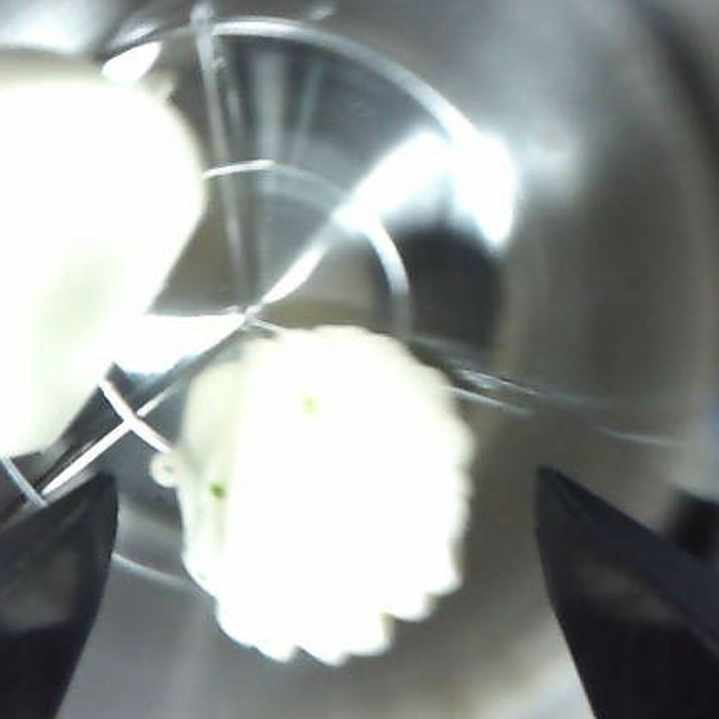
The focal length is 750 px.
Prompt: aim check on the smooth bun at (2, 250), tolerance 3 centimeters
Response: no

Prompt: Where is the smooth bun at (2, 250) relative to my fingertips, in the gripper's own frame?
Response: 5.0 centimeters to the left, then 4.0 centimeters up, then 0.7 centimeters forward

